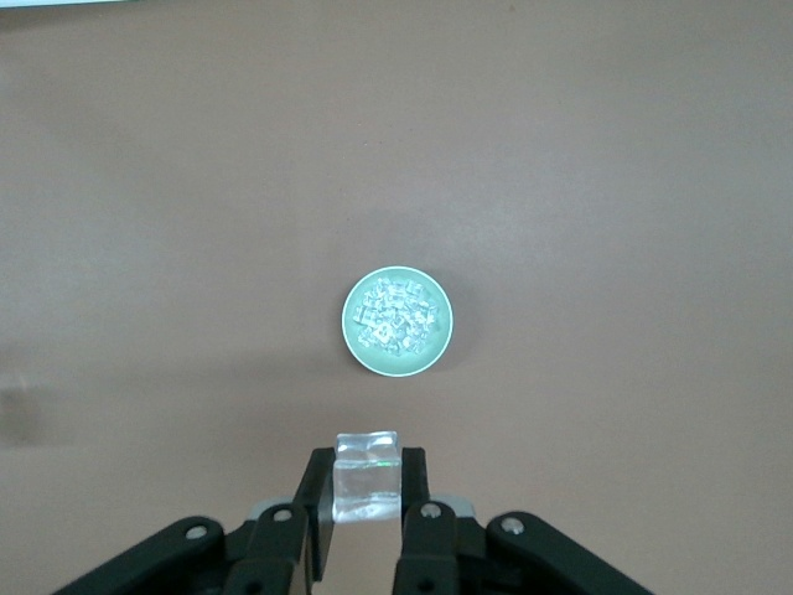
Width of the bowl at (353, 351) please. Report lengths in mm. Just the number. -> 138
